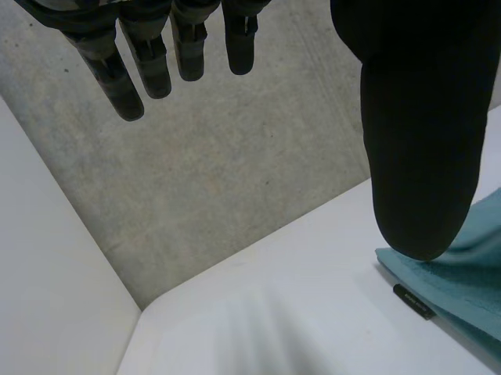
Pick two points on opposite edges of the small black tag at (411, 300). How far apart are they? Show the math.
Actual span ≈ 4.8 cm
Opposite edges: (394, 285), (431, 317)
Span in the image = sqrt((431 - 394)^2 + (317 - 285)^2) = 49 px
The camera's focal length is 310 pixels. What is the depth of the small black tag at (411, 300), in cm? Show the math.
Depth = focal length * actual span / span in the image = 310 * 4.8 / 49 = 30.4 cm
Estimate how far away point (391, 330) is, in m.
0.285
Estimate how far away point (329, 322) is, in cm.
33.2
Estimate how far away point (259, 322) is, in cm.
39.4
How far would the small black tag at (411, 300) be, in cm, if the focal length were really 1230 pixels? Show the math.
Depth = focal length * actual span / span in the image = 1230 * 4.8 / 49 = 120.5 cm
